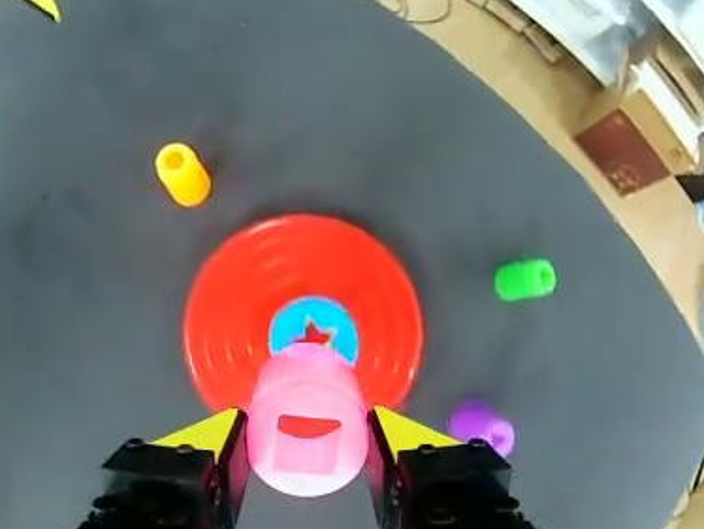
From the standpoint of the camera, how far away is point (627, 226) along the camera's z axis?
1.23m

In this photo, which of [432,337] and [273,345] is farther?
[432,337]

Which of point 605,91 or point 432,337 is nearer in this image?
point 432,337

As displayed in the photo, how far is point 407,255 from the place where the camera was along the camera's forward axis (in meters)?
0.31

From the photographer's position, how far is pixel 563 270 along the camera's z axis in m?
0.33

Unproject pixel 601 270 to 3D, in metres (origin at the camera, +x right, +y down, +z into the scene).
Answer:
(0.246, 0.005, 0.337)

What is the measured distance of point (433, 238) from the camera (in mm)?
312

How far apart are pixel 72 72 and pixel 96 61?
2.8 centimetres

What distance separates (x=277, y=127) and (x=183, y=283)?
0.14 m

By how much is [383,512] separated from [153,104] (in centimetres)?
33.5

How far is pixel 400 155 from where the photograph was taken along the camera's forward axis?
316 millimetres

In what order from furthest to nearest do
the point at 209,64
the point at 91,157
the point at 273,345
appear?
1. the point at 209,64
2. the point at 91,157
3. the point at 273,345

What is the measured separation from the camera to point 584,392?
31.9 cm

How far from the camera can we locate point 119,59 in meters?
0.29

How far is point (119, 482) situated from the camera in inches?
2.57

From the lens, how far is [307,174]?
302mm

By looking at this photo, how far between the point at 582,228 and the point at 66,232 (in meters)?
0.46

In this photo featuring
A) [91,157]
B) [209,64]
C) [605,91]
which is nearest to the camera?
[91,157]

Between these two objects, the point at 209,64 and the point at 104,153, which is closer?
the point at 104,153

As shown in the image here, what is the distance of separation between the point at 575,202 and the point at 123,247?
0.40 meters

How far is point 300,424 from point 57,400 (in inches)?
10.91

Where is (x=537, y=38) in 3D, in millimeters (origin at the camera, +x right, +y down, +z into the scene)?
(739, -876, 1250)

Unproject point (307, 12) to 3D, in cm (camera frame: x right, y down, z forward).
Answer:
(-3.8, -24.1, 32.3)
